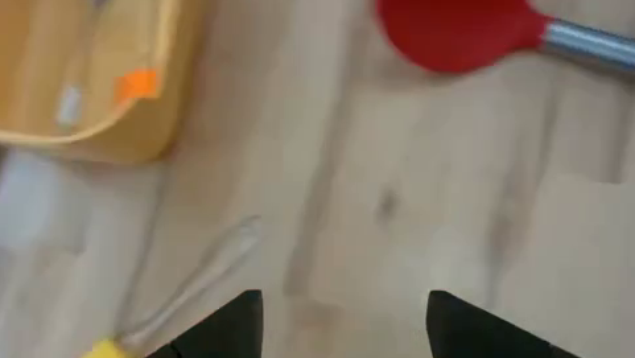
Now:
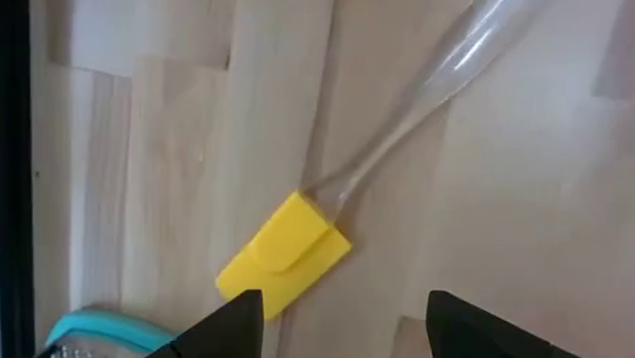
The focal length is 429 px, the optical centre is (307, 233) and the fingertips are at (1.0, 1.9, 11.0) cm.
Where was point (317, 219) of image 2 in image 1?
out of view
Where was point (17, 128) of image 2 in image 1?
out of view
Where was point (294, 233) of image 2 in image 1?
out of view
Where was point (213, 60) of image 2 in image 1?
[72, 246]
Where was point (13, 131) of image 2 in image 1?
out of view
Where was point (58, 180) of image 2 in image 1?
out of view
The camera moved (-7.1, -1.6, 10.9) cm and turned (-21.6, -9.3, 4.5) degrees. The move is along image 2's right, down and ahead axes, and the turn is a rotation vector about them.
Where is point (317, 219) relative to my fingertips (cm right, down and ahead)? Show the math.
Same point in image 1: out of view, so can't triangulate
Estimated depth ~ 16.9 cm
Right of the camera = (x - centre x) * depth / focal length = (317 - 307) * 16.9 / 429 = 0.4 cm
Down from the camera = (y - centre y) * depth / focal length = (219 - 233) * 16.9 / 429 = -0.6 cm
From the fingertips = (right, down, depth) - fingertips = (0.4, -0.6, 16.9) - (1.0, 1.9, 11.0) = (-0.6, -2.5, 5.9) cm
Between the fingers? no
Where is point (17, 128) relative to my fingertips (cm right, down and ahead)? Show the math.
Same point in image 1: out of view, so can't triangulate
Estimated depth ~ 19.4 cm
Right of the camera ~ -13.3 cm
Down from the camera ~ -4.8 cm
From the fingertips = (right, down, depth) - fingertips = (-13.3, -4.8, 19.4) - (1.0, 1.9, 11.0) = (-14.3, -6.7, 8.4) cm
Between the fingers? no
